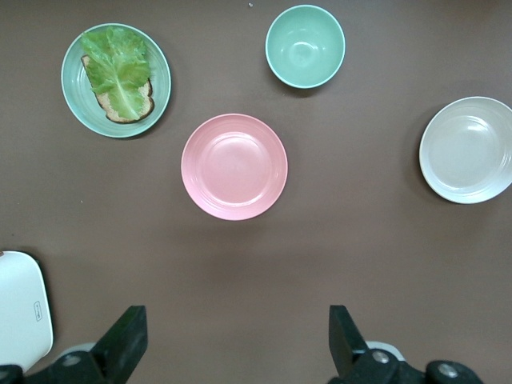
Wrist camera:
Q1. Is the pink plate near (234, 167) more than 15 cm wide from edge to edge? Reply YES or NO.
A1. YES

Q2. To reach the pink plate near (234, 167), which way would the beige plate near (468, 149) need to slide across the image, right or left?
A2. left

